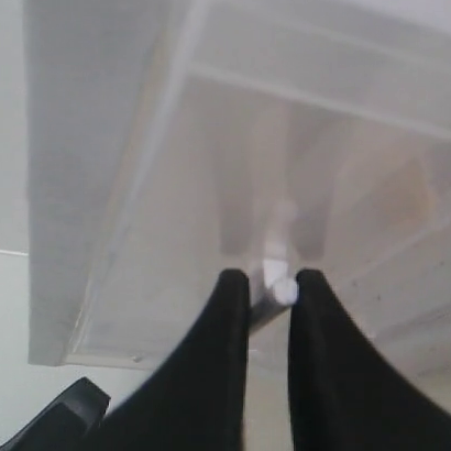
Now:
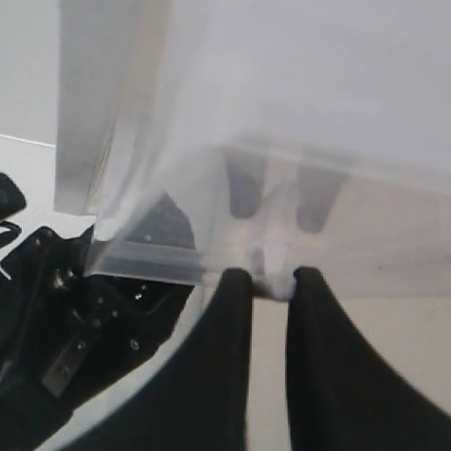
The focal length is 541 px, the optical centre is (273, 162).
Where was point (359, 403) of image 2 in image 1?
on the gripper
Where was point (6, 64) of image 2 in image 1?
out of view
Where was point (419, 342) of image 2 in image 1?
out of view
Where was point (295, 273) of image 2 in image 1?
on the gripper
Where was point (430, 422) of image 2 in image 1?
on the gripper
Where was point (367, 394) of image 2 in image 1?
on the gripper
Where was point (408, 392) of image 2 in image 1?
on the gripper
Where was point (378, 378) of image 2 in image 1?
on the gripper
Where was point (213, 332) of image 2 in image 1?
on the gripper
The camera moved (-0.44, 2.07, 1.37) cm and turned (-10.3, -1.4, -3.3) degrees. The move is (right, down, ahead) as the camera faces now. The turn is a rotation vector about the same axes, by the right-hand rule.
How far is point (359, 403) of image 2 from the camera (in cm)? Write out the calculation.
Match in image 1: it moves with the camera, so can't triangulate
Estimated depth: about 7.0 cm
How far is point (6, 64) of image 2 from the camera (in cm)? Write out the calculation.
Match in image 1: out of view, so can't triangulate
Estimated depth: about 65.0 cm
